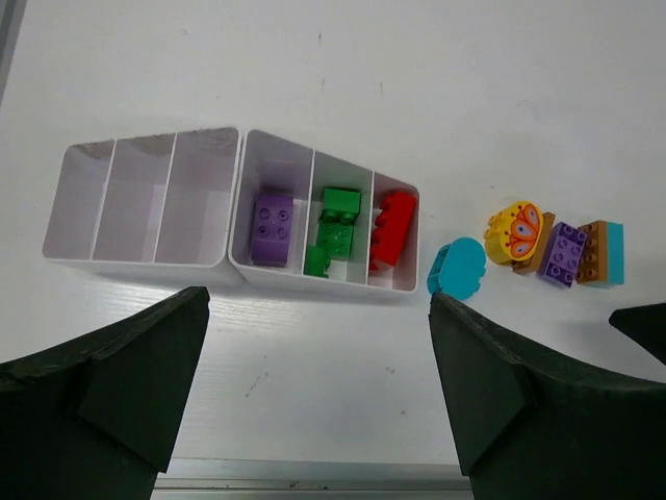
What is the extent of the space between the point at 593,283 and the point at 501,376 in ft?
1.347

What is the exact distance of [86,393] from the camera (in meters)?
0.077

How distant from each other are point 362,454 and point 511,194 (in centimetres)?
30.7

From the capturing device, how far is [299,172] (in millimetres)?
330

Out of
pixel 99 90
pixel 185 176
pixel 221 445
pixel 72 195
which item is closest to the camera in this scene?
pixel 185 176

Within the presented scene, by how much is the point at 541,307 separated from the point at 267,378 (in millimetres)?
287

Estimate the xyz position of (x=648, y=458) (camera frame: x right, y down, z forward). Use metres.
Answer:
(0.039, 0.025, 0.050)

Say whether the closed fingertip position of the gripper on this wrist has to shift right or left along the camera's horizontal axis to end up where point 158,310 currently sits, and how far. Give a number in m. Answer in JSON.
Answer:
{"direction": "left", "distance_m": 0.044}

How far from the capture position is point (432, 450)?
1.250 ft

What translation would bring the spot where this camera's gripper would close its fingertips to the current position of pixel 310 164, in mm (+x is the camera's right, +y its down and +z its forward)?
(-11, -83, 156)

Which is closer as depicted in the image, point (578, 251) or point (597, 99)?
point (578, 251)

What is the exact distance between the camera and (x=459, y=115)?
0.451 meters

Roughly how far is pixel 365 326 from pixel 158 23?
0.376m

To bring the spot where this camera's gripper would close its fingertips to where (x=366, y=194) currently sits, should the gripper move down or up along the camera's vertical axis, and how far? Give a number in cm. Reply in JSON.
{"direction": "up", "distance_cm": 6.5}

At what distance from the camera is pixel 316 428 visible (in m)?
0.370

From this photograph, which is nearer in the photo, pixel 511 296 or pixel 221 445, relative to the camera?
pixel 221 445

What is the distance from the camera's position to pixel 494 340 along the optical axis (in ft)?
0.312

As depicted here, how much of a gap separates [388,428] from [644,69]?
0.529 m

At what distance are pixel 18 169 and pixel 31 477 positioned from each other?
0.406m

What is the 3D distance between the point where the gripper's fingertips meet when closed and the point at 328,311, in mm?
244

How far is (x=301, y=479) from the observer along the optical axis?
14.27 inches

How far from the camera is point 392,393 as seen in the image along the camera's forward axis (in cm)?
38.5

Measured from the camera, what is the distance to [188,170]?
30.5cm

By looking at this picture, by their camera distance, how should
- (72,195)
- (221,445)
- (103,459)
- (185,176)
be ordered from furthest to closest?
(221,445), (72,195), (185,176), (103,459)

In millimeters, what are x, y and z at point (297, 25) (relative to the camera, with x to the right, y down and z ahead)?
(-39, -249, 443)

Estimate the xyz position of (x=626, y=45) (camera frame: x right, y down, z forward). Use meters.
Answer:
(0.367, -0.260, 0.505)
